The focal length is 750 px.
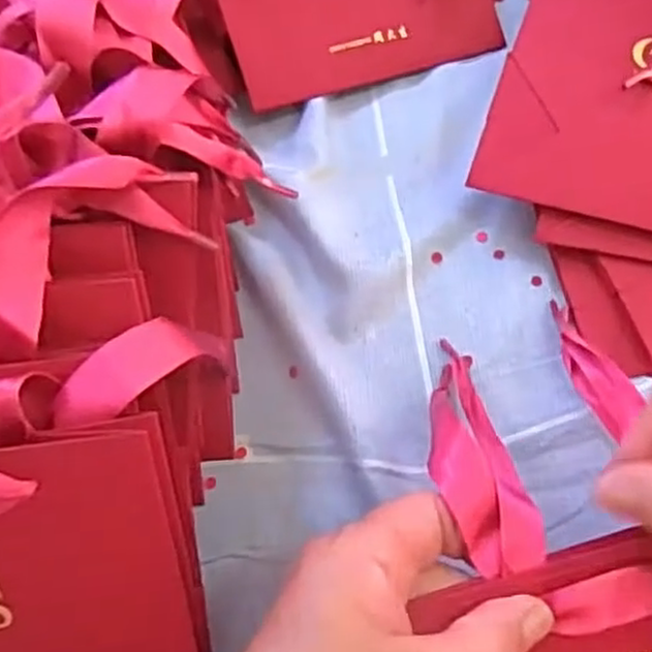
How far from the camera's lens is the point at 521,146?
326 millimetres

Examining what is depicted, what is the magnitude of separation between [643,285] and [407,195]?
11.7cm

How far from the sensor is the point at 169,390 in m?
0.279

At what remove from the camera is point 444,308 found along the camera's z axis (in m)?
0.334

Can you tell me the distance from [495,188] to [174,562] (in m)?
0.200

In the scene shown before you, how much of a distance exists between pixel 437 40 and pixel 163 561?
28.8 cm

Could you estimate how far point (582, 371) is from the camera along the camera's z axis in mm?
300

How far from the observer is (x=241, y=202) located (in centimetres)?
37.0

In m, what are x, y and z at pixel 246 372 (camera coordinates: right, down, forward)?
(-0.034, 0.020, 0.339)

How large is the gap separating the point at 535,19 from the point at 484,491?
0.765 feet

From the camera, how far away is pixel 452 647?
214mm

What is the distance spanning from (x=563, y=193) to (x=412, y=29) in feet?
0.437

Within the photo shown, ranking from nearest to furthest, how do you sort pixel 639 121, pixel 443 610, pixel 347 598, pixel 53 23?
pixel 347 598
pixel 443 610
pixel 53 23
pixel 639 121

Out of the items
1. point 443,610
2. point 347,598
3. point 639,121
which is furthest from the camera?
point 639,121

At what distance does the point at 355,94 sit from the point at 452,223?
9.4 cm

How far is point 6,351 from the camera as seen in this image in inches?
9.78

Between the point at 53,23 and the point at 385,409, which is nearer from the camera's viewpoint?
the point at 53,23

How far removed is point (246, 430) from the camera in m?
0.329

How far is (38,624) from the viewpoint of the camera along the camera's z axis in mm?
260

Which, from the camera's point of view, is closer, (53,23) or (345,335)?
(53,23)

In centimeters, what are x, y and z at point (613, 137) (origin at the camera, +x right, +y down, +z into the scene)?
(12.7, -8.4, 31.8)

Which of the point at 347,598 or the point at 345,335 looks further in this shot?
the point at 345,335

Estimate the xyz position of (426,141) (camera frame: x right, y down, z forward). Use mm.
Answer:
(51, -93, 370)
